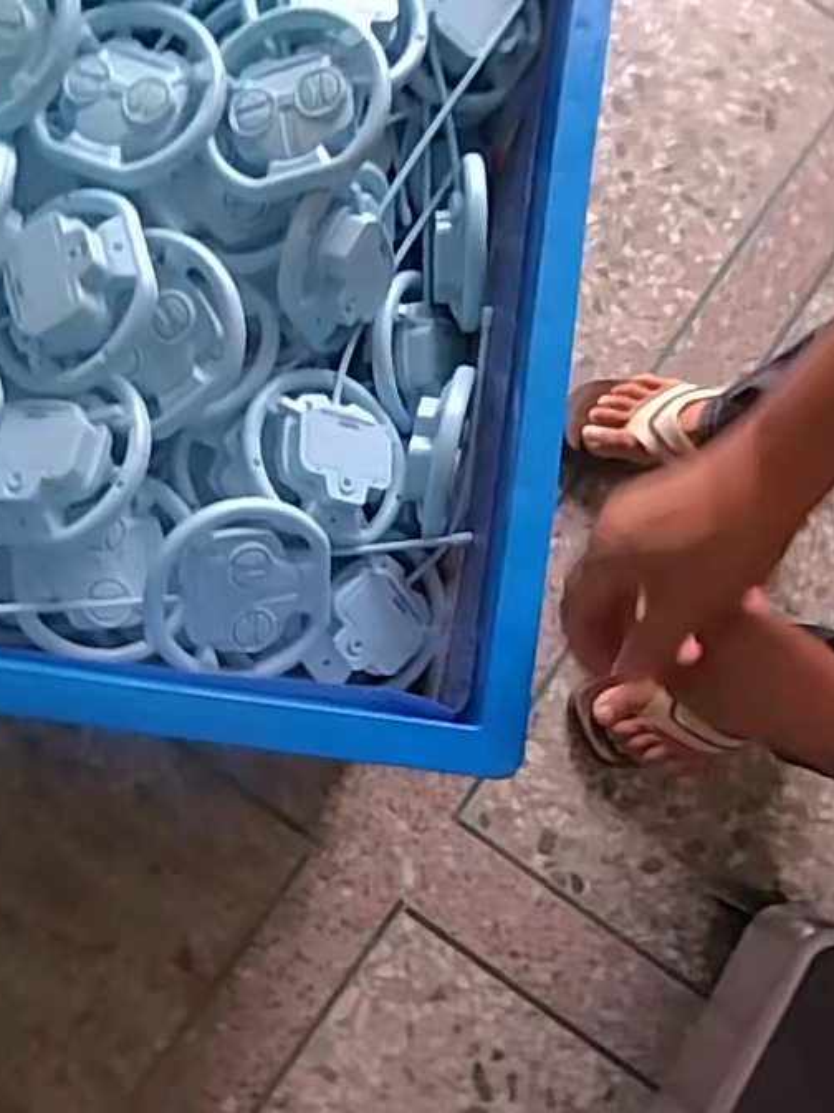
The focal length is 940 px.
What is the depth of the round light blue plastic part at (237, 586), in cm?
52.3
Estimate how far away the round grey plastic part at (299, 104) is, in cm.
52.2
